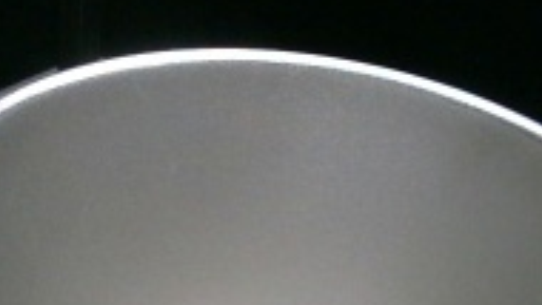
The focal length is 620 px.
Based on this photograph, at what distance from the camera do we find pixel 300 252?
4.05 inches

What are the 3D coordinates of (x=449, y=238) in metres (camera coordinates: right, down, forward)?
(0.026, 0.013, 0.092)

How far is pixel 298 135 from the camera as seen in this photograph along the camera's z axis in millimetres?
96

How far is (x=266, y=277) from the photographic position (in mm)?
105

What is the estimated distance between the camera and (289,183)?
9.9 centimetres

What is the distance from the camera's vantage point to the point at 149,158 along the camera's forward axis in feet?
0.296

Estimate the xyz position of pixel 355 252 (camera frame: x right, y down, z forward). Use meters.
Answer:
(0.013, 0.016, 0.101)

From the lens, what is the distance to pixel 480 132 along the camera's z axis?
0.088 meters

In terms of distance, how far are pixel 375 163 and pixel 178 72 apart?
0.032 m

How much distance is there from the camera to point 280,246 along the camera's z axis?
103 mm

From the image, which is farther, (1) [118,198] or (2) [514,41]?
(2) [514,41]

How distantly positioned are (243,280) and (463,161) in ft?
0.133

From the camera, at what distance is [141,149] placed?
8.9 centimetres

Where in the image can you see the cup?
(312, 297)

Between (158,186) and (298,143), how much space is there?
22 millimetres

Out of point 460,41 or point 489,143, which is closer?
point 489,143

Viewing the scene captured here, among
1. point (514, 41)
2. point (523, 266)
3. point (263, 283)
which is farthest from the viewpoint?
point (514, 41)
